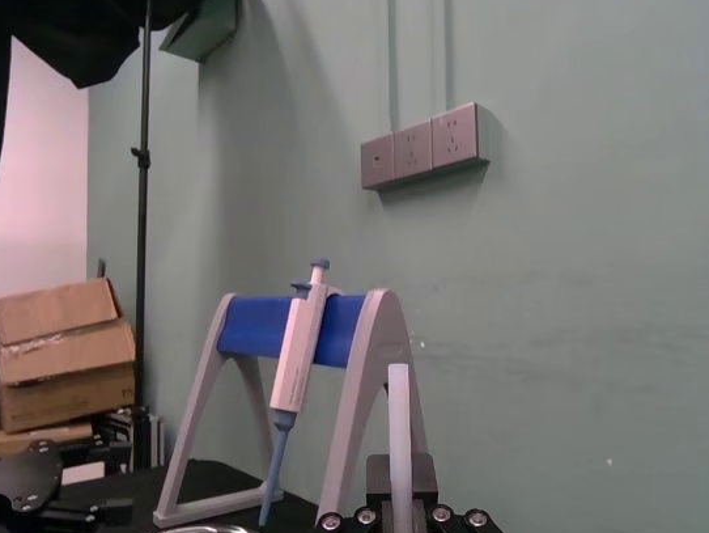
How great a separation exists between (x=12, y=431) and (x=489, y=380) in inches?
64.98

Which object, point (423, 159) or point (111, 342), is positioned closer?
point (423, 159)

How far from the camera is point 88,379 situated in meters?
1.741

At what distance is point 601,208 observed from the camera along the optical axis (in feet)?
2.201

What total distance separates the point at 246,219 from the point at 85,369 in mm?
841

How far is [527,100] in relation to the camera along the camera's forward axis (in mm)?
760

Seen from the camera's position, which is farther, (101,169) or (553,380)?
(101,169)

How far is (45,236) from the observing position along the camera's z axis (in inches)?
96.38

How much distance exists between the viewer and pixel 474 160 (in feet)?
2.614

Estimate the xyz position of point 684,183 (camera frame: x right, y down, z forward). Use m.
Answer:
(0.390, -0.097, 0.598)

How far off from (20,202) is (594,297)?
99.82 inches

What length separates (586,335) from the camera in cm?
67.5

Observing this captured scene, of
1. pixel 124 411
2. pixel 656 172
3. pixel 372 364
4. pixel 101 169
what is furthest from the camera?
pixel 101 169

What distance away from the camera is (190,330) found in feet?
5.292

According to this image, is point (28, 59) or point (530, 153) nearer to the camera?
point (530, 153)

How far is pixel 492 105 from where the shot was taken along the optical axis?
0.805 m

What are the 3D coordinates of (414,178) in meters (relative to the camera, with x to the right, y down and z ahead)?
(0.103, -0.151, 0.896)

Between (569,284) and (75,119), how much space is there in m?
2.611

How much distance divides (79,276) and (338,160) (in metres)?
1.986

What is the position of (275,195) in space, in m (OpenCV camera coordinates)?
(-0.191, -0.171, 1.265)

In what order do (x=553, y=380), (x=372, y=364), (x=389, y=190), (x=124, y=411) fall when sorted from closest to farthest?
(x=372, y=364)
(x=553, y=380)
(x=389, y=190)
(x=124, y=411)

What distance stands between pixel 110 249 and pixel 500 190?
78.14 inches

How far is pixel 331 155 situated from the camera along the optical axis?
43.47 inches
